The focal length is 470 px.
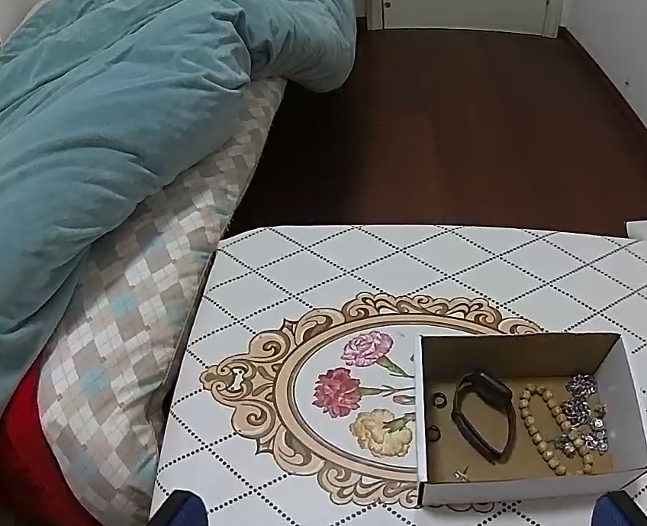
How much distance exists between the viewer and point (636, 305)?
0.42 meters

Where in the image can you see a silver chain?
(584, 419)

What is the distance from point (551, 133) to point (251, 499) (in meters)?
1.46

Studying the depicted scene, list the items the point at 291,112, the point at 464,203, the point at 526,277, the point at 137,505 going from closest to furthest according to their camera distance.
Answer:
the point at 137,505 → the point at 526,277 → the point at 464,203 → the point at 291,112

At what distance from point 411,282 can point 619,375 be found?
0.23m

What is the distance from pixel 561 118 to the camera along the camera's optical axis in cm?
145.2

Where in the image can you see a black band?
(484, 419)

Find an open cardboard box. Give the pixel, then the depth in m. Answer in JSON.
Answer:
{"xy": [633, 388], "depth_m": 0.295}

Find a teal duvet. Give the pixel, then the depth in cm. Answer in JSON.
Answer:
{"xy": [49, 159], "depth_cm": 43.9}

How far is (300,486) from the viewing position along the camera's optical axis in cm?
35.5

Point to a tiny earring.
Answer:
(461,473)

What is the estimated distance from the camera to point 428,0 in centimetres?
196.2

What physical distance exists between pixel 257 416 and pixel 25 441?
0.25 meters

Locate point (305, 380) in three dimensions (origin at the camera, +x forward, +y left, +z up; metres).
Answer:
(0.421, 0.017, -0.107)

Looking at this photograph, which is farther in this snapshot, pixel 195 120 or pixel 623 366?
pixel 195 120

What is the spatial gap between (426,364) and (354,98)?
4.713ft

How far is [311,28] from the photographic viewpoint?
867 millimetres

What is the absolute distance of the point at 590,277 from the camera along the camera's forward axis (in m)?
0.45

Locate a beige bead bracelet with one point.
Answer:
(545, 427)

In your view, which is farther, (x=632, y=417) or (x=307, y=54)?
(x=307, y=54)

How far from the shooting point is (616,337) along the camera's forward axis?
32.9 cm

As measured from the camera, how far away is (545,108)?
1.50 meters

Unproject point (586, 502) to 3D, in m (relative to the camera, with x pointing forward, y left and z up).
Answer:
(0.301, -0.213, -0.191)
